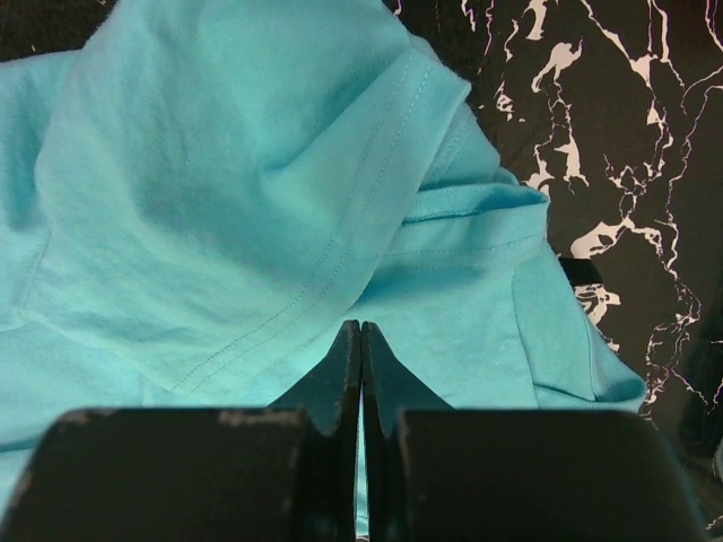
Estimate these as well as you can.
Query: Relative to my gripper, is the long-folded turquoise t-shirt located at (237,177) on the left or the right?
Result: left
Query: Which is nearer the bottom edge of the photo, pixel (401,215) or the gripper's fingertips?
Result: the gripper's fingertips
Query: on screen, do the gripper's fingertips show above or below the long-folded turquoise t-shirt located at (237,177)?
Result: below
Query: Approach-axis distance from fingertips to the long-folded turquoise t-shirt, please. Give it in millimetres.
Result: 42 mm
